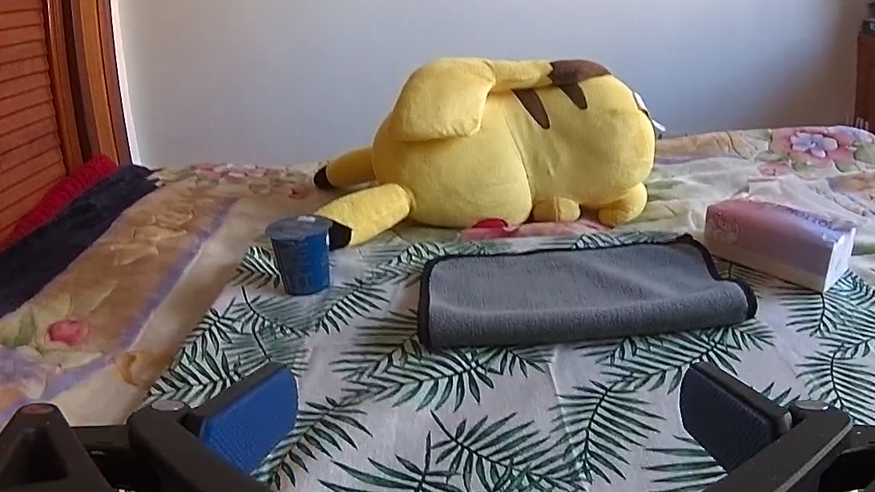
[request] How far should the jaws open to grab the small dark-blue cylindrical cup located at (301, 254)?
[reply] 5.6 cm.
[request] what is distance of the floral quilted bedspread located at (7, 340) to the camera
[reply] 40.5 cm.
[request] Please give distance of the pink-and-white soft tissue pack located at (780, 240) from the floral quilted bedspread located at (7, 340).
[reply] 74.6 cm.
